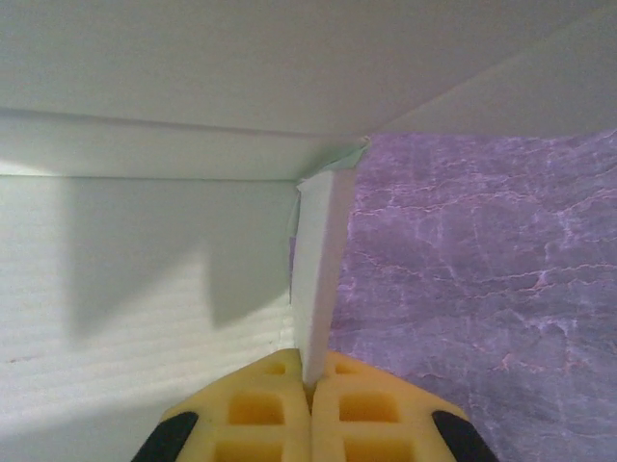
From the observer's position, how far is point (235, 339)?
4.48 inches

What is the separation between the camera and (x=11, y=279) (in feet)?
0.303

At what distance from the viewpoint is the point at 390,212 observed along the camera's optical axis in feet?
0.965

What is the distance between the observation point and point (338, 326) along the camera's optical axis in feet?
0.883

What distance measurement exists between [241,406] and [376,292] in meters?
0.208

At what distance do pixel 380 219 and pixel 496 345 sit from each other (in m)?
0.119

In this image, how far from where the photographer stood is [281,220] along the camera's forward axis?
11.4cm

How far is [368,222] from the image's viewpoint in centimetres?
29.8

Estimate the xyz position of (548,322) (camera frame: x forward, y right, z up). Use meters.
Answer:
(0.223, 0.141, -0.057)

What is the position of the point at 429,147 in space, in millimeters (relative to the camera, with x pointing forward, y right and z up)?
(307, 96, 66)

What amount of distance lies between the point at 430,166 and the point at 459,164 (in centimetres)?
2.2

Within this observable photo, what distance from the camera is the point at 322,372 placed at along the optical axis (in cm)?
7.7

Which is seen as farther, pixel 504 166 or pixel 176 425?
pixel 504 166

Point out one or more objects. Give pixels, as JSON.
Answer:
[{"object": "paper box", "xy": [145, 288]}]

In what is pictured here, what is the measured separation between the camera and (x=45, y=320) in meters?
0.095

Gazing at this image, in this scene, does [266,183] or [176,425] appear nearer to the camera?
[176,425]

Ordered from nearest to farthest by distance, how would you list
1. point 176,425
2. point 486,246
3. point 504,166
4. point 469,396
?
1. point 176,425
2. point 469,396
3. point 486,246
4. point 504,166
